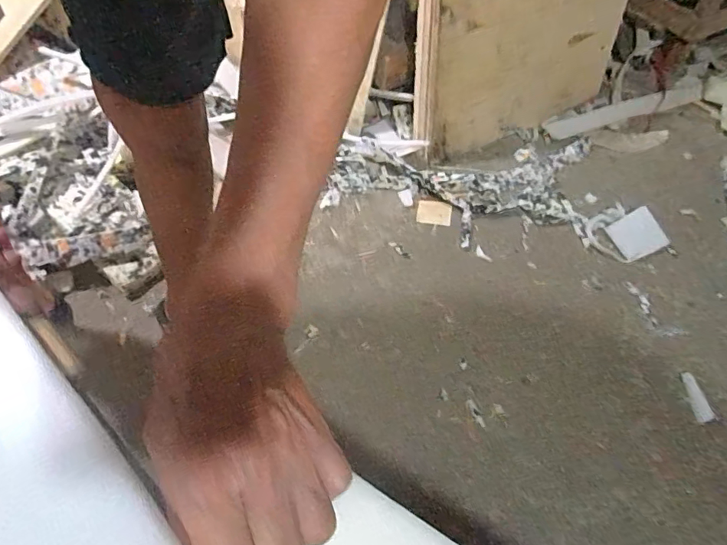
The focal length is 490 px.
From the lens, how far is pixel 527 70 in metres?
1.109

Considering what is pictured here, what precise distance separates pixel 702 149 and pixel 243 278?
139.0cm

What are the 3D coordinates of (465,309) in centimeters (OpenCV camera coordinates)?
(18.8, 6.9, 91.9)

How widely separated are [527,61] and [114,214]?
92.1 centimetres

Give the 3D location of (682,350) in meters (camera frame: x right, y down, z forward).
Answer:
(0.580, 0.143, 0.912)

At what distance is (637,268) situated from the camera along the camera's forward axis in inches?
39.39

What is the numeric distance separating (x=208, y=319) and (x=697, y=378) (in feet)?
3.087

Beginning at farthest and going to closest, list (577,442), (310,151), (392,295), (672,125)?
(672,125), (392,295), (577,442), (310,151)

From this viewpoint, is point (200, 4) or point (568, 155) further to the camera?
point (568, 155)

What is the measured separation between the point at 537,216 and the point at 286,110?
90.2 centimetres

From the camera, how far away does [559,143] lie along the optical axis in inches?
46.36

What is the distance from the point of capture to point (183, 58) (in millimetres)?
470

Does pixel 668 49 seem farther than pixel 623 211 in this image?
Yes

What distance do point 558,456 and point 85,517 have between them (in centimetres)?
75.4

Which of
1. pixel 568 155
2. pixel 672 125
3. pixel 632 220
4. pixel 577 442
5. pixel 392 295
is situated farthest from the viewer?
pixel 672 125

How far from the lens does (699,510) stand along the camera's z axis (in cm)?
76.2

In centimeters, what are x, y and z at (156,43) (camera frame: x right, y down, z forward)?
(-19.6, -21.7, 45.9)

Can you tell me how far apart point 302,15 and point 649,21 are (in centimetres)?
166.5

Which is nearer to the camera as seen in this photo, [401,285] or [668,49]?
[401,285]

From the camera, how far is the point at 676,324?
943 millimetres

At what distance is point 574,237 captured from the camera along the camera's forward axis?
1.038m

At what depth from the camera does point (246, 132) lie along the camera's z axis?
0.244 m

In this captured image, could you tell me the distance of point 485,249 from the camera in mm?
992
